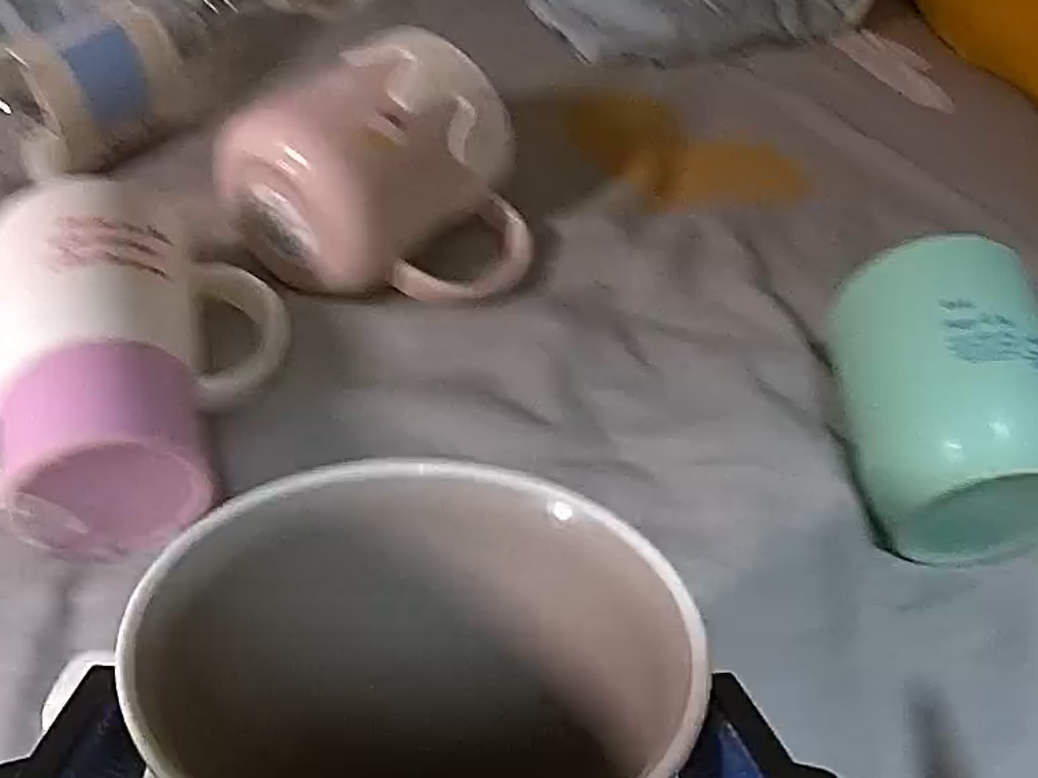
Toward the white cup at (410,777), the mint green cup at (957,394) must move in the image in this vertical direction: down.
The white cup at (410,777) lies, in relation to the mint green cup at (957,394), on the left side of it in the image.
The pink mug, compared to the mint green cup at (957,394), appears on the left side in the image.
